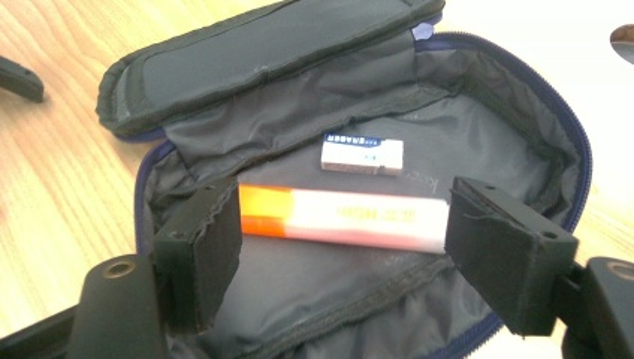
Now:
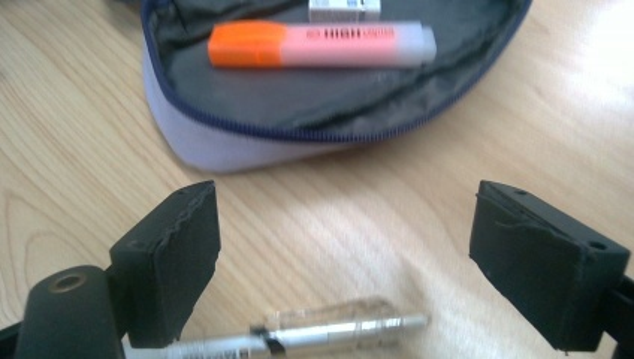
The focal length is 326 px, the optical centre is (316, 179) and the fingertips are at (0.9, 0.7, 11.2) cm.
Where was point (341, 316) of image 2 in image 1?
out of view
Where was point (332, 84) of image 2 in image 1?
[342, 264]
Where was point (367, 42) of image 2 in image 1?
[384, 225]
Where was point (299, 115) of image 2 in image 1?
[300, 313]
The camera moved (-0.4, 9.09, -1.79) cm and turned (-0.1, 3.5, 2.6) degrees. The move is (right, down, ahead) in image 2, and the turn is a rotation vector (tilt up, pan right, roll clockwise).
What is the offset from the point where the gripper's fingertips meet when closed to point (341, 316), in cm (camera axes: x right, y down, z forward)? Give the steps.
Match in image 1: out of view, so can't triangulate
Estimated depth: about 12.0 cm
Right of the camera = (x - centre x) * depth / focal length = (341 - 316) * 12.0 / 326 = 0.9 cm
Down from the camera = (y - centre y) * depth / focal length = (316 - 179) * 12.0 / 326 = 5.0 cm
Offset = (right, down, depth) - fingertips = (0.9, 5.0, 12.0) - (0.9, 0.7, 11.2) = (0.0, 4.3, 0.8) cm
If I closed now, would that point be between the fingertips? no
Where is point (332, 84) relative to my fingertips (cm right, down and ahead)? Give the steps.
Match in image 1: (342, 264)
Lens distortion: small
Corrected for the turn = (342, 264) rotated by (0.1, -3.5, -2.6) degrees = (326, 262)
Disparity in y = 262 - 84 = 178 px
Pixels from centre = 262 - 179 = 83 px
Depth = (focal length * move down - pixels from centre * move ahead) / disparity = (326 * 9.09 - 83 * (-1.79)) / 178 = (2963.34 - (-148.57)) / 178 = 3111.91 / 178 = 17.5 cm
Right of the camera = (x - centre x) * depth / focal length = (332 - 316) * 17.5 / 326 = 0.9 cm
Down from the camera = (y - centre y) * depth / focal length = (84 - 179) * 17.5 / 326 = -5.1 cm
Offset = (right, down, depth) - fingertips = (0.9, -5.1, 17.5) - (0.9, 0.7, 11.2) = (0.0, -5.8, 6.3) cm
If I closed now, would that point be between the fingertips? no
